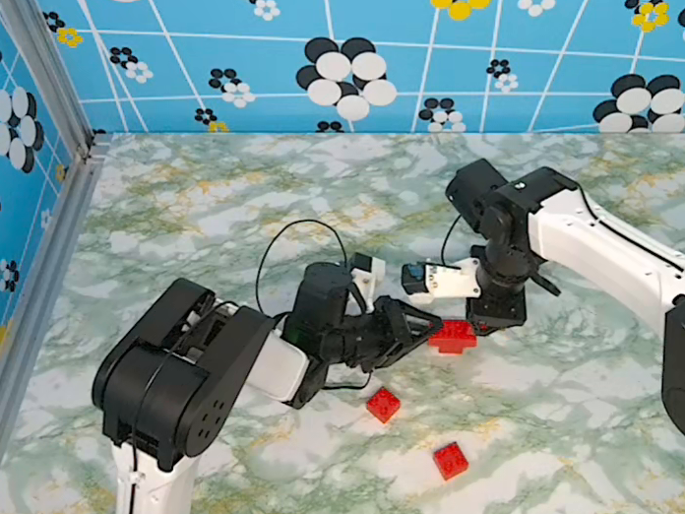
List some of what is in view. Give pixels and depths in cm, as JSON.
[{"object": "red lego brick", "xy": [385, 405], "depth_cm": 91.2}, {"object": "small red lego brick", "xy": [452, 463], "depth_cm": 86.6}]
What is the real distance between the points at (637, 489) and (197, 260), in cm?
66.9
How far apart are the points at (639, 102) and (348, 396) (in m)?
0.696
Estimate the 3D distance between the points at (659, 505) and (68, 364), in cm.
77.0
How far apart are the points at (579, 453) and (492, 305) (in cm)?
22.6
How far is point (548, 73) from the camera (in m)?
1.181
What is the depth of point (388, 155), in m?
1.212
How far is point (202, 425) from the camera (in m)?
0.544
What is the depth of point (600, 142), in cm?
123.6
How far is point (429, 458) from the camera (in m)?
0.886
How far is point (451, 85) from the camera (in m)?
1.195
